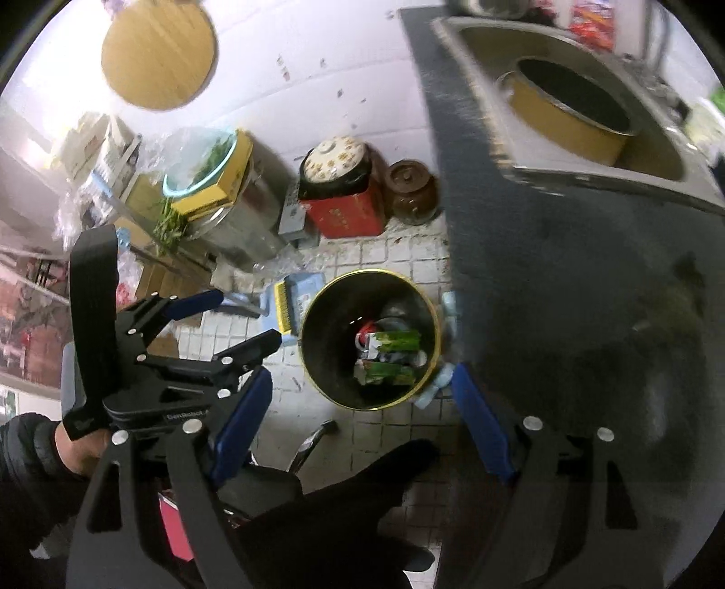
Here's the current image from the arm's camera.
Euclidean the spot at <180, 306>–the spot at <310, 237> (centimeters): 89.6
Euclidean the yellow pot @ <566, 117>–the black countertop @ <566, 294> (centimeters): 28.1
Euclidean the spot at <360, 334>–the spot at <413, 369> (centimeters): 14.9
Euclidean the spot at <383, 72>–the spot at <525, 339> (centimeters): 85.2
